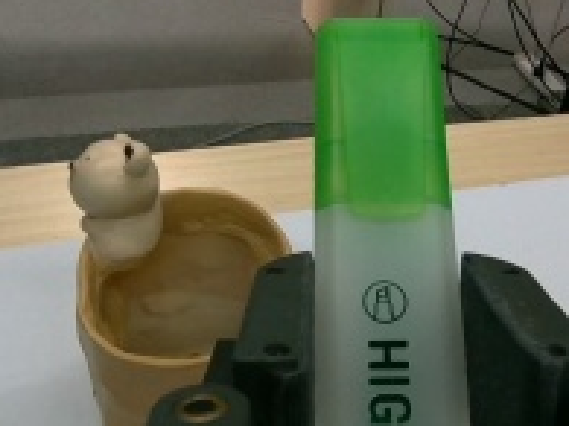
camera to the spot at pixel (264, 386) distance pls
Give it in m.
It's about 0.072 meters away.

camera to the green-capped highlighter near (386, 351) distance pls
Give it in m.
It's about 0.086 meters away.

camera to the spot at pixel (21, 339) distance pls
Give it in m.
It's about 0.268 meters away.

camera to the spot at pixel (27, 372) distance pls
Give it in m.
It's about 0.255 meters away.

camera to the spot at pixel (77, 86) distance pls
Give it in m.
It's about 1.843 meters away.

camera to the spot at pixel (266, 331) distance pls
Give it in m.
It's about 0.080 meters away.

